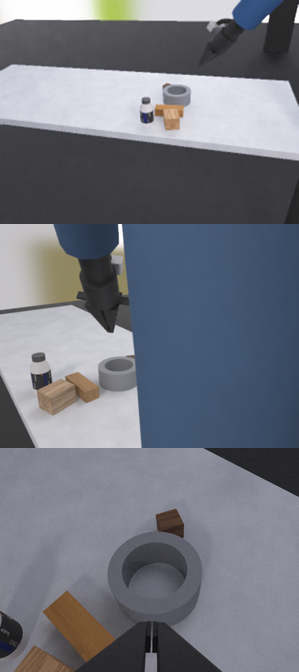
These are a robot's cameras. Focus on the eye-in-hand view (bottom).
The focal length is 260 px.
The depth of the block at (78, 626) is 0.289 m.
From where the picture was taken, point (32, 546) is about 0.397 m away.
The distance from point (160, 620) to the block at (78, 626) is 0.092 m.
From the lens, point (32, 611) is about 0.337 m away.
